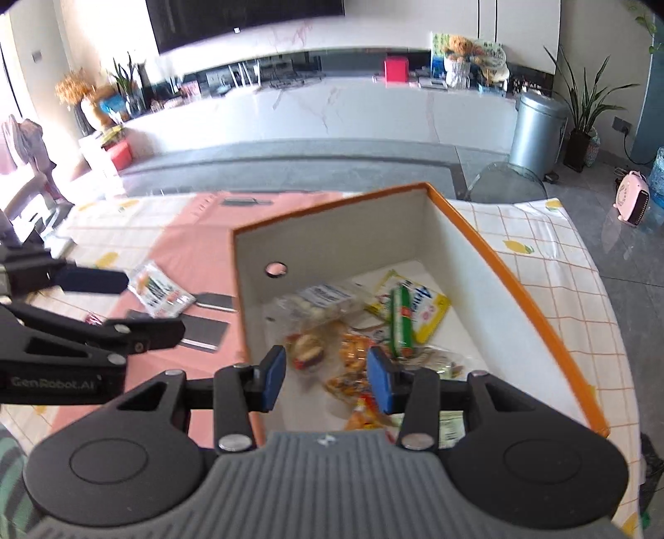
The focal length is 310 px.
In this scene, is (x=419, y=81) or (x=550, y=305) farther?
(x=419, y=81)

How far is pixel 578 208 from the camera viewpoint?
1071 mm

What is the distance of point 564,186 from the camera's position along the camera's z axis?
1187mm

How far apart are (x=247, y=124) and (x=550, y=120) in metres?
1.583

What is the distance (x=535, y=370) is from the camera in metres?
0.203

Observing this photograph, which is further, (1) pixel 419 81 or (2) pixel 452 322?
(1) pixel 419 81

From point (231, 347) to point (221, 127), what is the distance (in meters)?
1.721

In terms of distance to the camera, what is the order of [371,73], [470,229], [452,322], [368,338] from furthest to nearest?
[371,73] → [452,322] → [368,338] → [470,229]

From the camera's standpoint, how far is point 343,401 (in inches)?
10.15

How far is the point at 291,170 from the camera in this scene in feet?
4.634

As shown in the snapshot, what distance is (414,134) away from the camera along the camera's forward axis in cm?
147.2

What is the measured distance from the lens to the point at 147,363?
12.79 inches

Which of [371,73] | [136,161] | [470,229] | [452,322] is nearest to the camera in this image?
[470,229]

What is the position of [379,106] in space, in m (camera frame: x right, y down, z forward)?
(0.267, -0.881, 1.399)

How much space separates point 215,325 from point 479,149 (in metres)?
1.619

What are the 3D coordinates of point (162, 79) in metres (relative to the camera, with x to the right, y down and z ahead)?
(-1.173, -1.420, 1.642)

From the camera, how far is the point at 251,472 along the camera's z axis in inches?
1.85

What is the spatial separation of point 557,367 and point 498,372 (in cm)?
9.3

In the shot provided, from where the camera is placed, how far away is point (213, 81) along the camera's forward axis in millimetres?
1650

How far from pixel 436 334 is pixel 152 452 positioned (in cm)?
31.1

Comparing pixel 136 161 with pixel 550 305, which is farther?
pixel 136 161

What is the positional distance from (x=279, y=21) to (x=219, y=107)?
24.27 inches

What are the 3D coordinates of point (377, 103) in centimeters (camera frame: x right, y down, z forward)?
(25.6, -89.3, 139.3)
